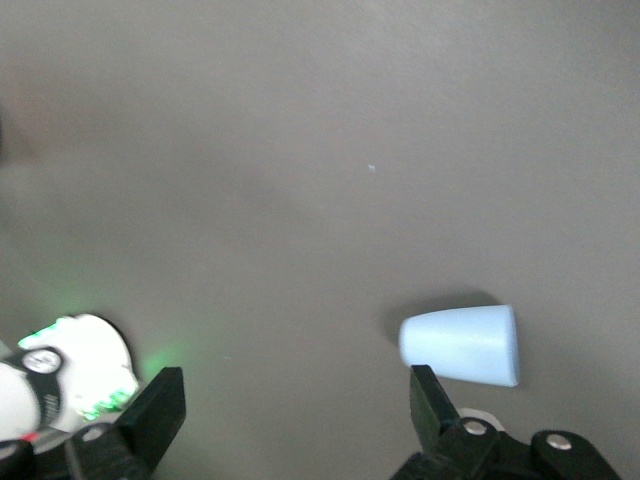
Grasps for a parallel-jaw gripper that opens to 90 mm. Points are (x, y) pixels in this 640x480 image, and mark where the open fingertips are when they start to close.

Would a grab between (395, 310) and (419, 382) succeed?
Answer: No

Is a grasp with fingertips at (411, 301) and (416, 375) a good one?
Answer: No

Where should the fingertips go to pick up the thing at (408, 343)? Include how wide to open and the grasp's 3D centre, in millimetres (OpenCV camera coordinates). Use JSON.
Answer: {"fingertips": [[449, 306], [469, 383]], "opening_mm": 87, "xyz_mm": [142, 105, 401]}

